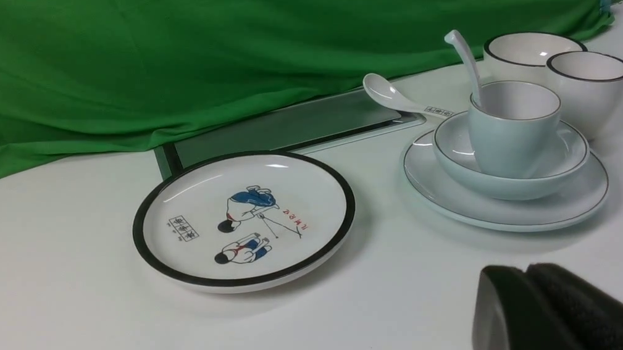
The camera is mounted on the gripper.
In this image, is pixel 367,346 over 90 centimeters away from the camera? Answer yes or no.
No.
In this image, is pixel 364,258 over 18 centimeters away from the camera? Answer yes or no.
Yes.
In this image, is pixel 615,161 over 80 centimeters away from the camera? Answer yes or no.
No.
